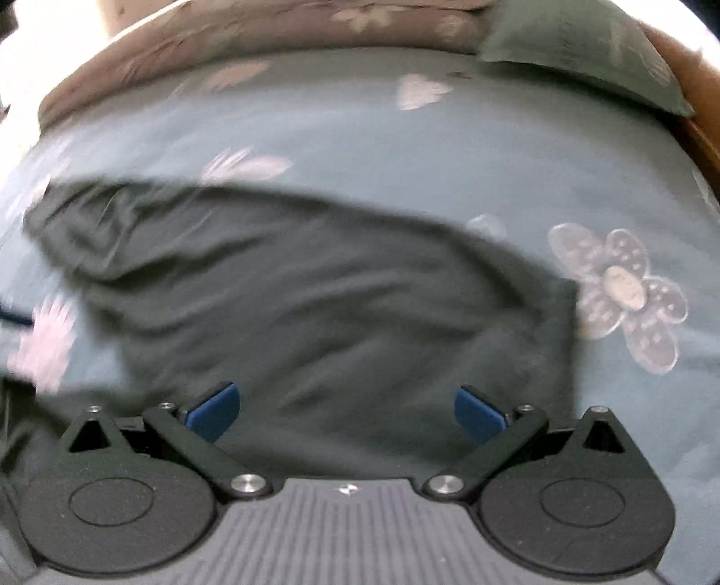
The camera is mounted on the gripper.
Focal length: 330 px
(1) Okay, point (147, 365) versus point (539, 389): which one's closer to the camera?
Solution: Point (539, 389).
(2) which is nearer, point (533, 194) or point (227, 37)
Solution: Point (533, 194).
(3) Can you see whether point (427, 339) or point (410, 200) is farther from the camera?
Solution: Point (410, 200).
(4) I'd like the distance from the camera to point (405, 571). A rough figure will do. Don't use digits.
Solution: Four centimetres.
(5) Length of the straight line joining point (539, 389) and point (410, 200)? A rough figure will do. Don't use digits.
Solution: Nineteen centimetres.
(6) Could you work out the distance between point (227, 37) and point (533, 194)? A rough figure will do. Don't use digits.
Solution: Seventy-five centimetres.
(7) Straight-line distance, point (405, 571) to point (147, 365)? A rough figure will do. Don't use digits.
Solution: Twenty-four centimetres.
